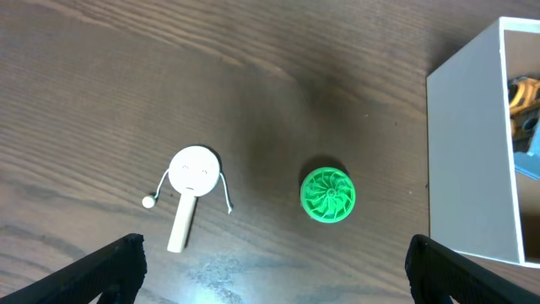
Question: A person stands across from the camera looking straight at it. To that person, is the white rattle at (194, 170) on the left or right side of the green ribbed disc at (326, 190)?
Answer: right

Question: Looking through the camera, which side of the green ribbed disc at (326, 190) does the white rattle at (194, 170) sit on, right or left?
Answer: left

